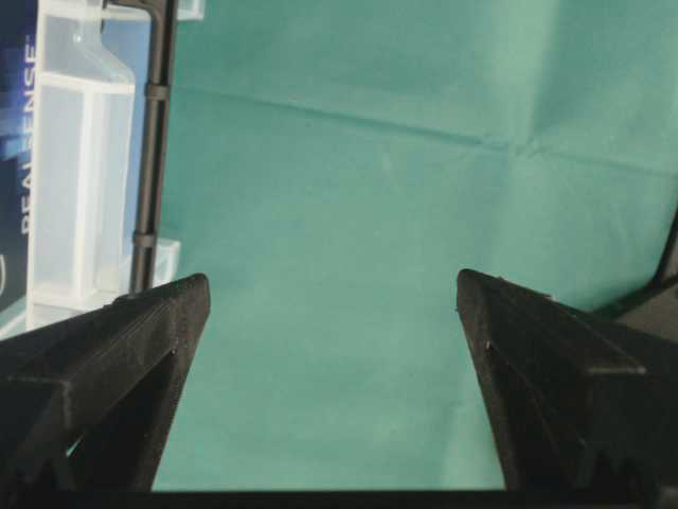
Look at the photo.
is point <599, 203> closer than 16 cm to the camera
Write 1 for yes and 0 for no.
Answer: 0
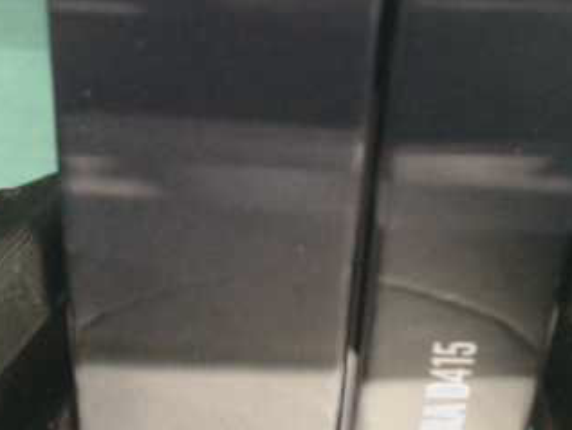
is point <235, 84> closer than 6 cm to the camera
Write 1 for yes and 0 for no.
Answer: 0
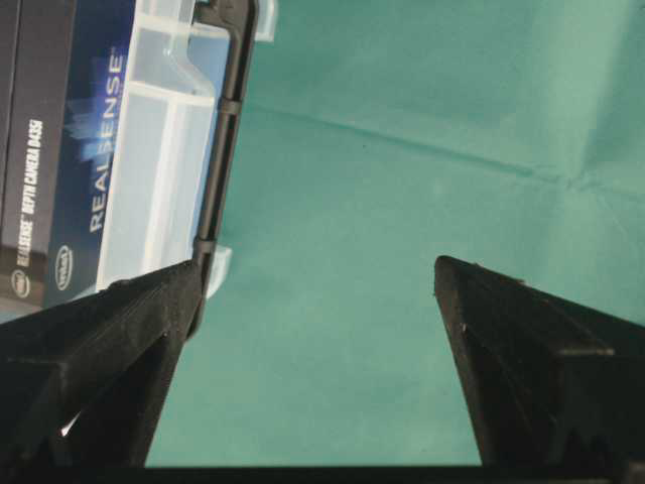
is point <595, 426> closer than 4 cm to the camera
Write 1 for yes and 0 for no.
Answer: 0
